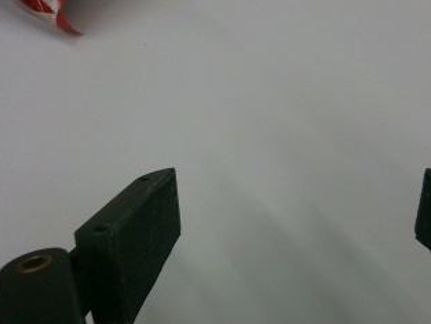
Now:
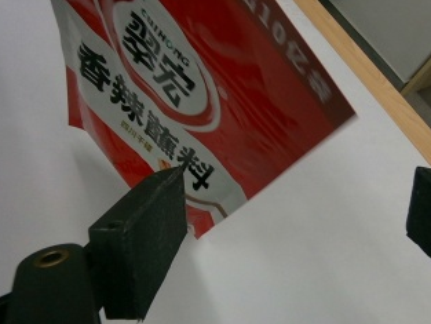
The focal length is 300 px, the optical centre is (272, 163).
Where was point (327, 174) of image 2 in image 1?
[409, 13]
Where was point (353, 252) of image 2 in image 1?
out of view
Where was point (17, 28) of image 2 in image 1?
out of view
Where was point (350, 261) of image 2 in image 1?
out of view
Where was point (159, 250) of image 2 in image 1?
on the gripper
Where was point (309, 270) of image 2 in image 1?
out of view
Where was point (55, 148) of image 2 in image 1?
[2, 34]
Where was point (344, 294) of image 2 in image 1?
out of view
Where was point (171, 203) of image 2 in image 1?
on the gripper
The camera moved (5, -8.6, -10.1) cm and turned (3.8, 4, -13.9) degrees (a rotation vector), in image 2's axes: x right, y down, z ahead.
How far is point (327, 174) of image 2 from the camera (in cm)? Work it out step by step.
Same point in image 1: (409, 13)
Lens distortion: small
Without the rotation = (409, 13) rotated by (-3.8, -4, 13.9) degrees = (409, 73)
Shift in y = 73 - 174 = -101 px
Pixels from centre = 73 - 163 = -90 px
Depth = (focal length · move down - pixels from centre · move ahead) / shift = (300 · (-8.6) - (-90) · (-10.1)) / (-101) = (-2580 - 909) / (-101) = -3489 / (-101) = 34.5 cm
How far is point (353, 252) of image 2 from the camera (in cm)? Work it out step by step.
Same point in image 1: out of view, so can't triangulate
Depth ≈ 30.3 cm
